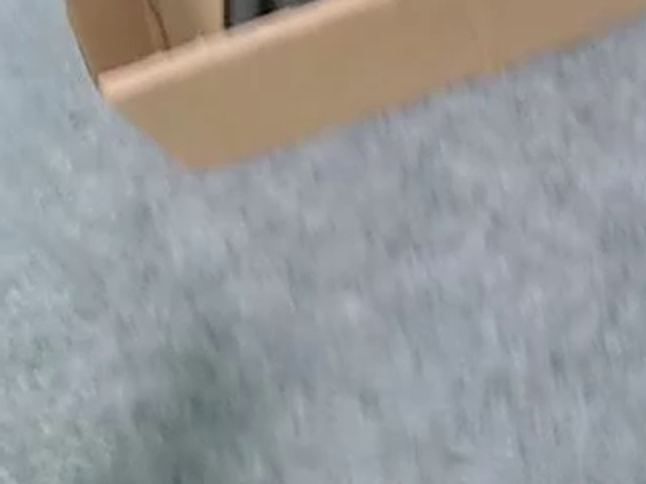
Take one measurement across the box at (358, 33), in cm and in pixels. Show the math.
Real size ~ 17.7 cm
Opposite edges: (75, 33), (603, 33)
Apparent size = 603 - 75 = 528 px
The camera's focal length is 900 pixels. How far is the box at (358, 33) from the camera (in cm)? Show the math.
Depth = focal length * real size / apparent size = 900 * 17.7 / 528 = 30.2 cm
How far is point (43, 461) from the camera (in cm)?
33.8
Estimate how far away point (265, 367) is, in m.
0.327
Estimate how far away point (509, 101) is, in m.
0.326
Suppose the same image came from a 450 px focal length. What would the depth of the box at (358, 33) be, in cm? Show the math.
Depth = focal length * real size / apparent size = 450 * 17.7 / 528 = 15.1 cm
